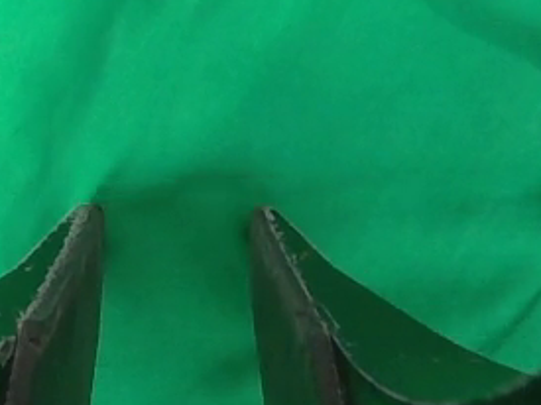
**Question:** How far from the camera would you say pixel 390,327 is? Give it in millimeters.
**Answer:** Close to 92 mm.

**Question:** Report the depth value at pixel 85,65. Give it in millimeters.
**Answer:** About 147 mm.

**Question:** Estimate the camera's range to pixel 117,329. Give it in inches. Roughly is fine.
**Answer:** 6 in, roughly.

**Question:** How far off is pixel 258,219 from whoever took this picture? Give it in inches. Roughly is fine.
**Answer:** It's about 6 in away.

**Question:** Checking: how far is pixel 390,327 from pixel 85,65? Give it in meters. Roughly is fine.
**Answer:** Around 0.08 m, point to point.

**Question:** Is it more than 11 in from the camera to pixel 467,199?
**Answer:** No.

